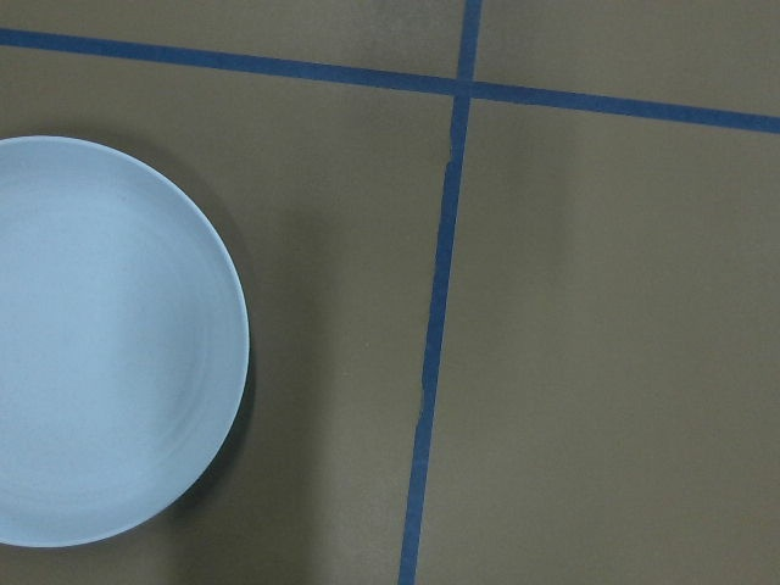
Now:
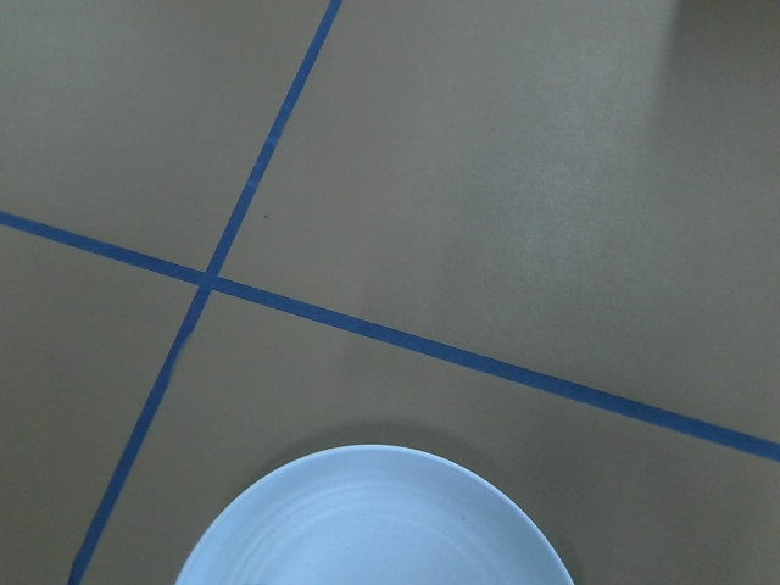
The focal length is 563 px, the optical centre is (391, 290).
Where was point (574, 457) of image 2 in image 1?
[224, 124]
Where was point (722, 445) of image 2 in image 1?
[358, 85]
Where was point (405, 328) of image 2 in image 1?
[34, 26]
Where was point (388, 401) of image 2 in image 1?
[32, 106]
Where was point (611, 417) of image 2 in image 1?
[254, 78]
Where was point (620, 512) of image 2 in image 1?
[272, 165]
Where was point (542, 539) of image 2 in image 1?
[182, 193]
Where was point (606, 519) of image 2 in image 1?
[260, 174]
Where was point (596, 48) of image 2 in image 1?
out of view
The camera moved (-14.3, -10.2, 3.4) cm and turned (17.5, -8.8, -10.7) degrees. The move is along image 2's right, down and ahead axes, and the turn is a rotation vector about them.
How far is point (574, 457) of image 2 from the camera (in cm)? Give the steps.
In image 1: (224, 124)
Lens distortion: small
With the camera's turn undone = (224, 124) rotated by (-17.5, 8.8, 10.7) degrees = (336, 284)
Parallax in x = 336 - 574 = -238 px
Pixels from centre = 336 - 391 = -55 px
Depth = (focal length * move right - pixels from centre * move ahead) / parallax = (563 * (-14.3) - (-55) * 3.4) / (-238) = (-8050.9 - (-187)) / (-238) = -7863.9 / (-238) = 33.0 cm
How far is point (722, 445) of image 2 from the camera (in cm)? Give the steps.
In image 1: (358, 85)
Lens distortion: small
With the camera's turn undone = (358, 85) rotated by (-17.5, 8.8, 10.7) degrees = (465, 269)
Parallax in x = 465 - 722 = -257 px
Pixels from centre = 465 - 391 = 74 px
Depth = (focal length * move right - pixels from centre * move ahead) / parallax = (563 * (-14.3) - 74 * 3.4) / (-257) = (-8050.9 - 251.6) / (-257) = -8302.5 / (-257) = 32.3 cm
